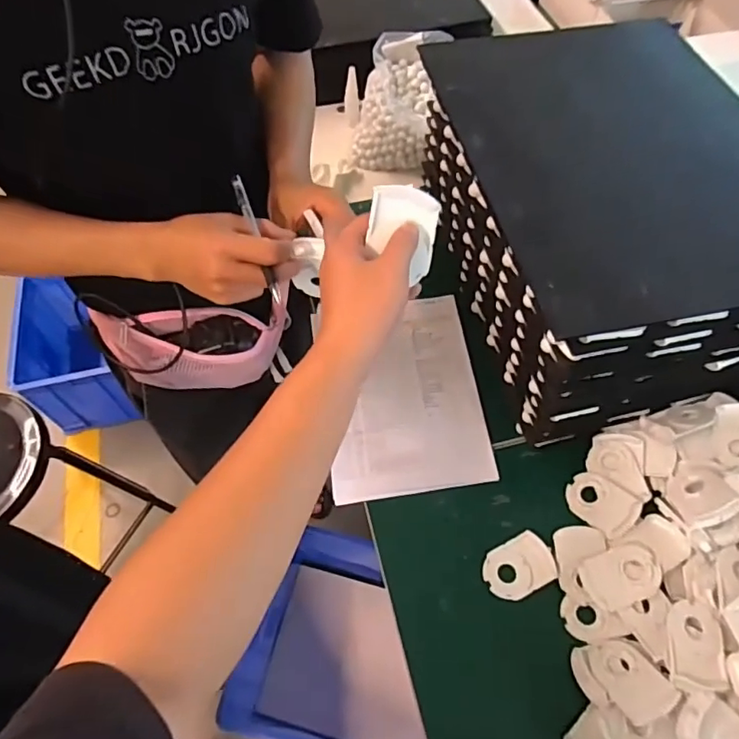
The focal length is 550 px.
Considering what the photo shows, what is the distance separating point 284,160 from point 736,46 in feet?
2.93

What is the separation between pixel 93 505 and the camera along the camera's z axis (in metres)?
1.52

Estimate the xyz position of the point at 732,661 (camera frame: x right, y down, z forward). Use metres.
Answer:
(0.349, 0.281, 0.531)

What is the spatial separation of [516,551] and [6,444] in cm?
97.3

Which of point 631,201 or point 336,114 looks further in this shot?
point 336,114

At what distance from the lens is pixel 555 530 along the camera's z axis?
65.5 centimetres

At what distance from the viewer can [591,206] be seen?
0.57 m

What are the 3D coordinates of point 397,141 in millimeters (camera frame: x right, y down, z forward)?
(48, -389, 942)

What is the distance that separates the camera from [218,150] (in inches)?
27.16

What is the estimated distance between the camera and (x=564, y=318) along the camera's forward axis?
50.1 cm

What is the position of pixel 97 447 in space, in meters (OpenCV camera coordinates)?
(-0.832, 0.237, 1.686)

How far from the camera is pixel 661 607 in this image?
59.5 cm

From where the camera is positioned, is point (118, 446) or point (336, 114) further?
point (118, 446)

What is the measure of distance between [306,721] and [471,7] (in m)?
1.61

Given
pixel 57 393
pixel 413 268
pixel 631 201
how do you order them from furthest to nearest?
pixel 57 393 → pixel 631 201 → pixel 413 268

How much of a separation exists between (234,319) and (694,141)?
0.60 metres

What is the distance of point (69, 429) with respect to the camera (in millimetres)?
1638

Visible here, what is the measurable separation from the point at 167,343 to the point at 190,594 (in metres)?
0.46

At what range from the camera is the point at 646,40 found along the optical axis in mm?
765

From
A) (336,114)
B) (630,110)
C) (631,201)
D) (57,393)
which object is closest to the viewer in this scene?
(631,201)

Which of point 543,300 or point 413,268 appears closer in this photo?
point 413,268

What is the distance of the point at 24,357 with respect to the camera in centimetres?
148.2

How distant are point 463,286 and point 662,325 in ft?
1.09
